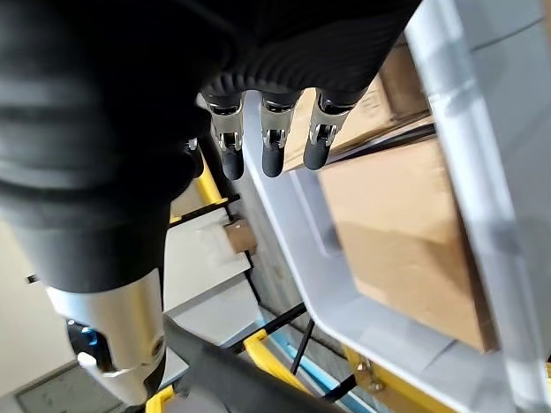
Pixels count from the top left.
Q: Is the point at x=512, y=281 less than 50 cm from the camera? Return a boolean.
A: true
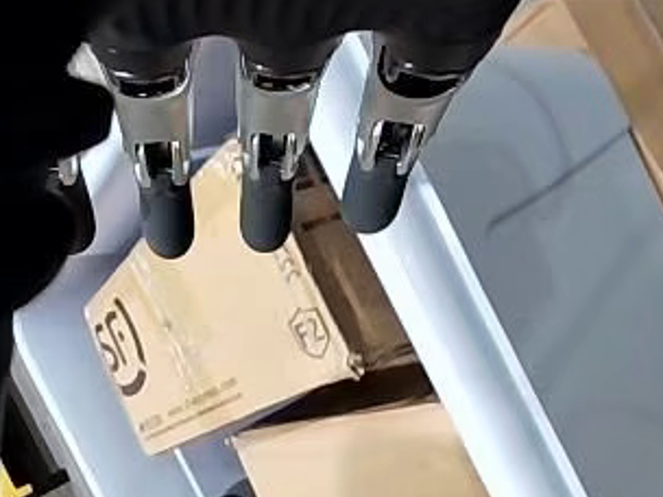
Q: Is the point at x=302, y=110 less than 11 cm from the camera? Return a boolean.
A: false
